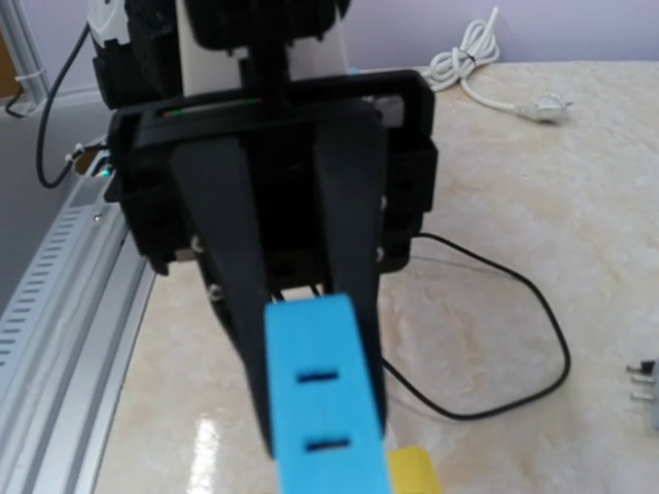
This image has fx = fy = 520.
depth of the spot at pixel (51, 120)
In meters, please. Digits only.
0.664

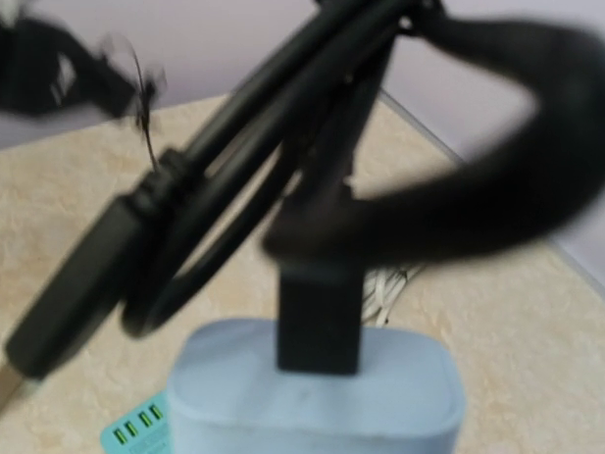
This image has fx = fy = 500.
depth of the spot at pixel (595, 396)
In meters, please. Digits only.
0.434

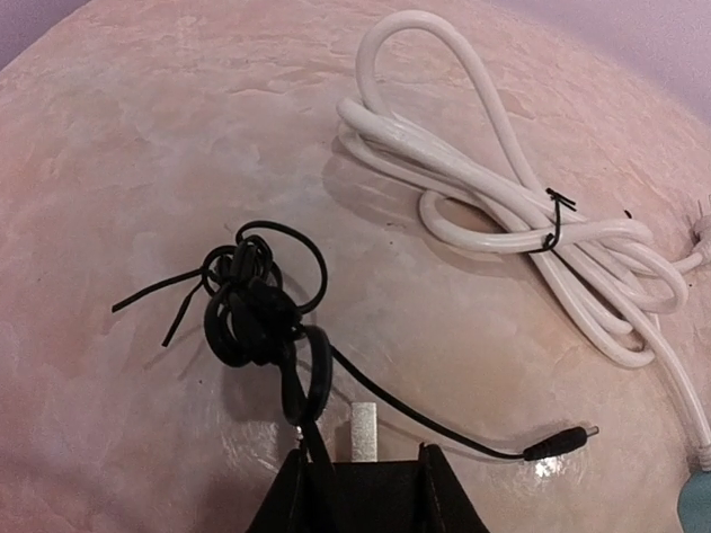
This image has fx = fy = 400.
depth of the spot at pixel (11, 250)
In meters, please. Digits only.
0.119

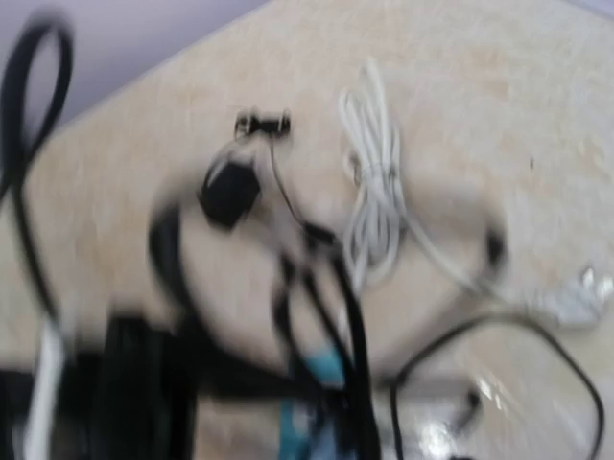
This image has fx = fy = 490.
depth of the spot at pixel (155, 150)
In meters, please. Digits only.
0.479

